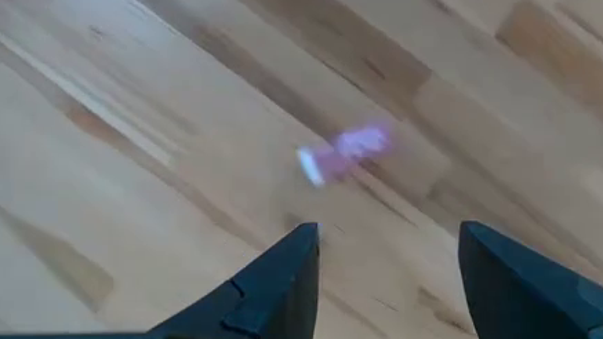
> Looking at this photo, would you say the spot at (x=327, y=81) is nearer to the camera than the spot at (x=260, y=279)?
(A) Yes
(B) No
B
> Give me the range from the camera to the pink bottle @ (x=345, y=152).
(A) 0.577 metres
(B) 0.324 metres
B
> what is distance of the spot at (x=145, y=152) to the camera
(A) 0.526 metres
(B) 0.349 metres
(C) 0.794 metres
(D) 0.231 metres
B
> Tell me how far into the scene the spot at (x=152, y=295) sits, measured from the camera.
(A) 0.356 metres
(B) 0.745 metres
(C) 1.560 metres
A
> From this vantage point, how far off is the spot at (x=425, y=236)?
(A) 0.212 metres
(B) 0.320 metres
(C) 0.735 metres
(D) 0.485 metres
B
> Checking: how far is the spot at (x=391, y=189) from my camera right now?
(A) 0.322 metres
(B) 0.193 metres
(C) 0.070 metres
(D) 0.116 metres
A
